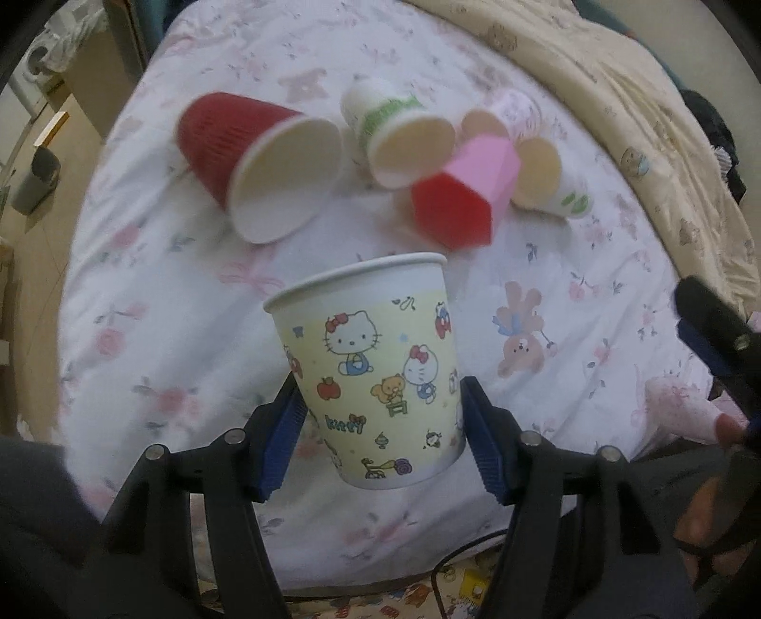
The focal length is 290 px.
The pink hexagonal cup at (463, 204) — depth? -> 178 mm
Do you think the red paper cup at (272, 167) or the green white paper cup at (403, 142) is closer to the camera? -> the red paper cup
